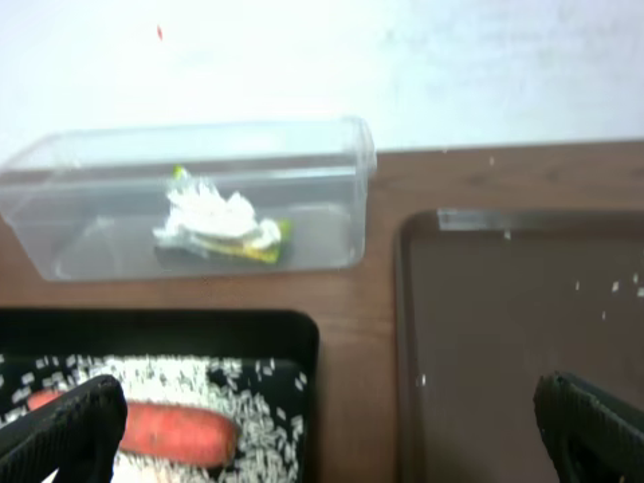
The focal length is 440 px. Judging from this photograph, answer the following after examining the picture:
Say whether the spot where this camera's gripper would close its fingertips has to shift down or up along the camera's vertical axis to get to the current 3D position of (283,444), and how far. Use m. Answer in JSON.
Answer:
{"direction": "down", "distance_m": 0.083}

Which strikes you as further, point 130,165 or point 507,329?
point 130,165

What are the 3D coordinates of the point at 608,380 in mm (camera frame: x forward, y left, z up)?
(271, -182, -88)

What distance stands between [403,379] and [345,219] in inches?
5.24

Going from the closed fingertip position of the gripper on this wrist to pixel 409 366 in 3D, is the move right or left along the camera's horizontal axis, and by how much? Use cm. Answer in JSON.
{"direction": "right", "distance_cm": 5.8}

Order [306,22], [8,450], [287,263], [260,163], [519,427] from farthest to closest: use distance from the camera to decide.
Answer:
[306,22]
[260,163]
[287,263]
[519,427]
[8,450]

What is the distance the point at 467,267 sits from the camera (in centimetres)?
37.5

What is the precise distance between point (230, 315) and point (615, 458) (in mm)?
250

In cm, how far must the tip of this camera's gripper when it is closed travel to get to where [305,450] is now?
17.2

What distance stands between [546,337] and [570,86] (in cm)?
40.9

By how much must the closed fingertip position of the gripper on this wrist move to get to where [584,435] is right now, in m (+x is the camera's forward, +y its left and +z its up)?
(-0.017, -0.047, -0.002)

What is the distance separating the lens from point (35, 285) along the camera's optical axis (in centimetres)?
39.7

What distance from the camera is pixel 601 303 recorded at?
12.90 inches

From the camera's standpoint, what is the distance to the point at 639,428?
0.066 metres

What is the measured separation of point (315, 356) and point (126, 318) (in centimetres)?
13.7

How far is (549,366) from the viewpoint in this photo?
0.282m

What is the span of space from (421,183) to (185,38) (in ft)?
1.094

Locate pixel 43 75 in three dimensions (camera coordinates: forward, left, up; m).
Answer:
(0.550, 0.350, 0.208)

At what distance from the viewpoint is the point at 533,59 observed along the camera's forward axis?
0.542 meters

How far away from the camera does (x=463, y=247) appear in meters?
0.398

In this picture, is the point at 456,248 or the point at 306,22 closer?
the point at 456,248

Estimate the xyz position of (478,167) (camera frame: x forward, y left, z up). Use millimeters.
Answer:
(543, -196, 94)

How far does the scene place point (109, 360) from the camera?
1.025ft

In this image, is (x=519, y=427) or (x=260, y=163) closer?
(x=519, y=427)

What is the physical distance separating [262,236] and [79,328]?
148 mm

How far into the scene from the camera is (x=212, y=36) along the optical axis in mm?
525

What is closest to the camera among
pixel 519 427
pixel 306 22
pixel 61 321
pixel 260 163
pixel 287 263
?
pixel 519 427
